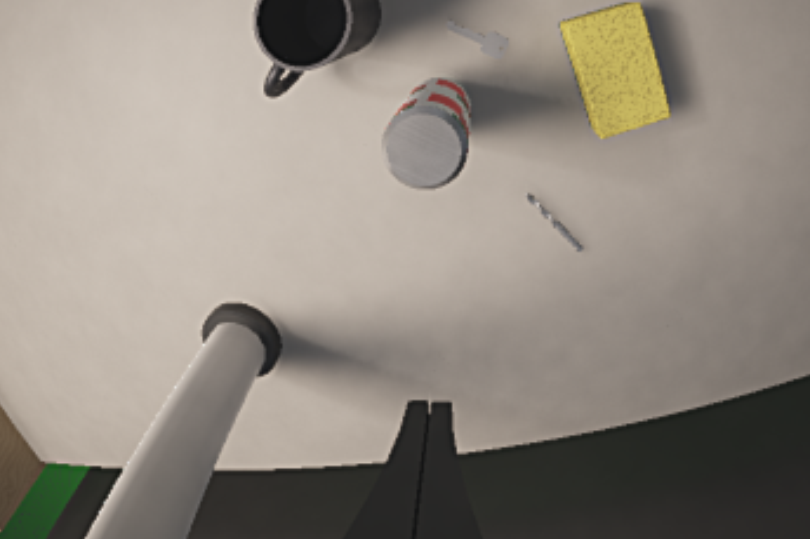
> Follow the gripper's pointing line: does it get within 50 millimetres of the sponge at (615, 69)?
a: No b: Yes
a
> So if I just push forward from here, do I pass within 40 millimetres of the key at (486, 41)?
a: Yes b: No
b
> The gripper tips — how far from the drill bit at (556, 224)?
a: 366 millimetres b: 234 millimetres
a
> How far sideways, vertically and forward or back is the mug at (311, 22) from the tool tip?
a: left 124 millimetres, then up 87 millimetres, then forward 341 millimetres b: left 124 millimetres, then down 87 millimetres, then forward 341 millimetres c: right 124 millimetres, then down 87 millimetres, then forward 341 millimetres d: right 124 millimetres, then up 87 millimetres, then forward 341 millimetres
a
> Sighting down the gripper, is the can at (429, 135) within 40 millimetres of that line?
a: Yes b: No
a
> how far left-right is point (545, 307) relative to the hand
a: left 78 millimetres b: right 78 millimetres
b
